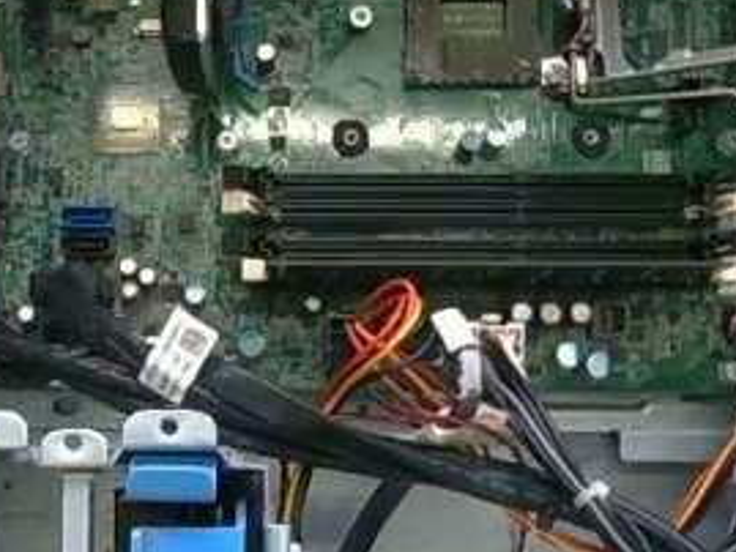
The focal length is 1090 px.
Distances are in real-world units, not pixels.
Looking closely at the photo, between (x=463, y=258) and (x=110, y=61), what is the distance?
0.128 meters

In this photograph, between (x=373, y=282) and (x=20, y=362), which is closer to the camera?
(x=20, y=362)

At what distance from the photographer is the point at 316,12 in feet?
1.174

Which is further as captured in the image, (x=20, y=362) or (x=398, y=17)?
(x=398, y=17)

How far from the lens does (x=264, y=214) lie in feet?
1.092

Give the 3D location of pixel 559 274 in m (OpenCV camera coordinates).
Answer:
(0.055, 0.000, 0.334)

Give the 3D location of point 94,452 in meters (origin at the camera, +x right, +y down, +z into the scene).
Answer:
(-0.050, 0.032, 0.193)

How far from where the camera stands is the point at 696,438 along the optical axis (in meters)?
0.352

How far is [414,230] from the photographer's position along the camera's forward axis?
0.344m

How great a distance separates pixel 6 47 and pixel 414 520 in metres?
0.202

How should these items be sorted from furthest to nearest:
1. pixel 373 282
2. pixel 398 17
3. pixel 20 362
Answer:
pixel 398 17, pixel 373 282, pixel 20 362

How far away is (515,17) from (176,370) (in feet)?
0.548

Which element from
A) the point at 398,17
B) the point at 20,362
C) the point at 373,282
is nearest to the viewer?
the point at 20,362

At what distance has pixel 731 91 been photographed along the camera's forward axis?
34.6cm

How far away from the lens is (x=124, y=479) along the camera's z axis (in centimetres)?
20.3

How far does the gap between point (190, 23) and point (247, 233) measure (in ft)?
0.235

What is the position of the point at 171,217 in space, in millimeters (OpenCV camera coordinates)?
(-62, -18, 342)

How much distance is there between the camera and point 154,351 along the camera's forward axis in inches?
10.49

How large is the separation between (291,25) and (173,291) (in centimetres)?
9.2

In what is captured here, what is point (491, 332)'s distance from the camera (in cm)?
32.2

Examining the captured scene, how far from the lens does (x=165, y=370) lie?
0.267 metres

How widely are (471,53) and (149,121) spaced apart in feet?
0.339
